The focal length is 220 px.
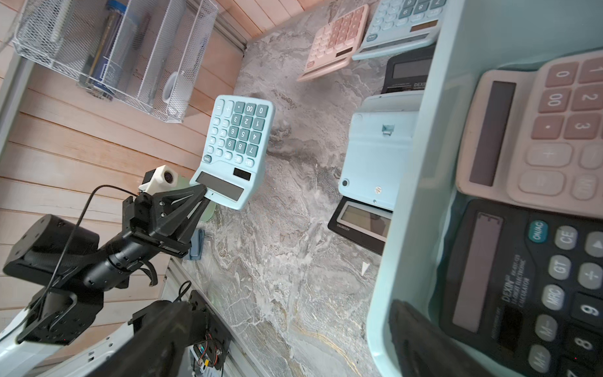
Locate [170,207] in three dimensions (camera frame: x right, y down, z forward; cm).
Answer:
(-18.4, 2.4, 29.6)

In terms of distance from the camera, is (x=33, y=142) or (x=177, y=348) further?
(x=33, y=142)

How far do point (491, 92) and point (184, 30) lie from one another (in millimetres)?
723

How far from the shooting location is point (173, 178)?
0.344m

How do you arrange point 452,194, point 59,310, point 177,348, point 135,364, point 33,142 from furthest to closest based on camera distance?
1. point 33,142
2. point 59,310
3. point 452,194
4. point 177,348
5. point 135,364

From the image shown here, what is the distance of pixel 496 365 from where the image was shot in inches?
7.13

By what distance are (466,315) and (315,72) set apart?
39.9 cm

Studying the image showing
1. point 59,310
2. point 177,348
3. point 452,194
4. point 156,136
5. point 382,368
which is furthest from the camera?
point 156,136

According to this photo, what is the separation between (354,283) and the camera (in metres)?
0.322

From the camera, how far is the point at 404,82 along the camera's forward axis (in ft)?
1.025

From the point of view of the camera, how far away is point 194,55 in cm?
59.9

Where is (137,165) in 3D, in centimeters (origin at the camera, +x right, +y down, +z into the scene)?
(-48.7, -6.3, 62.3)

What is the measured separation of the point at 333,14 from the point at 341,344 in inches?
23.12

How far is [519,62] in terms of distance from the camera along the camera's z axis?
0.719 ft

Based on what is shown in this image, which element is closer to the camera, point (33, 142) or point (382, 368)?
point (382, 368)

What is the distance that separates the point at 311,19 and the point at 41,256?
63.4cm

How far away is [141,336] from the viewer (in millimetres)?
69

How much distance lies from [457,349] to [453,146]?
7.38 inches

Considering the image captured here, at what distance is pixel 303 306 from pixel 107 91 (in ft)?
2.048

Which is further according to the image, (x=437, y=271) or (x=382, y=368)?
(x=437, y=271)

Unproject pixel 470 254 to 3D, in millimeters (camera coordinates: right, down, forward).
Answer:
(151, 55, 204)

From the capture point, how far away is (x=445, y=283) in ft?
0.684

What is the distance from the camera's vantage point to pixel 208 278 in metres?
0.570
